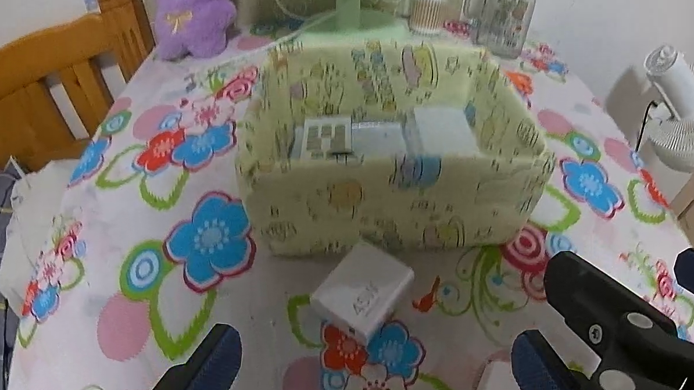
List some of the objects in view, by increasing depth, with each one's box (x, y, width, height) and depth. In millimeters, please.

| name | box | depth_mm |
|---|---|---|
| fabric storage box | [237, 41, 318, 214] | 212 |
| small white box | [310, 242, 104, 102] | 223 |
| small white box | [406, 106, 75, 50] | 300 |

